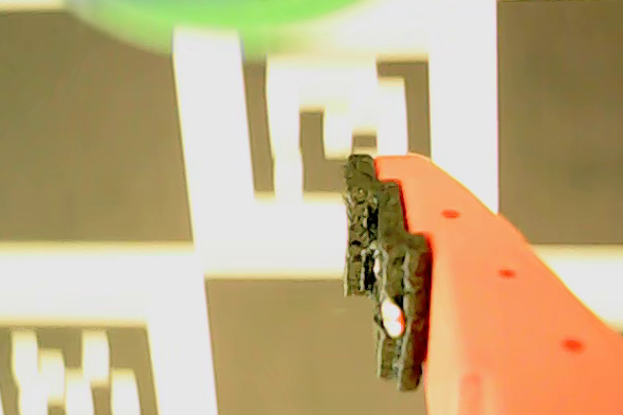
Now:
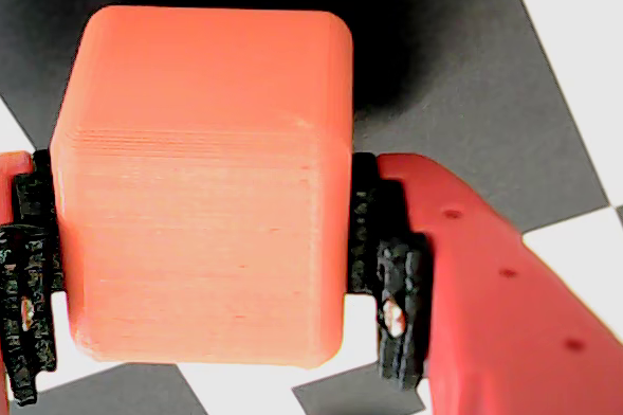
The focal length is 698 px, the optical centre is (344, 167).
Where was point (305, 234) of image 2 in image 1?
out of view
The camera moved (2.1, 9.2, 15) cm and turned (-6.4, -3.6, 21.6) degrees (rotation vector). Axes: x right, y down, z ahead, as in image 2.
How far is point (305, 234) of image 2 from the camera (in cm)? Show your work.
Match in image 1: out of view, so can't triangulate
Estimated depth ≈ 9.0 cm
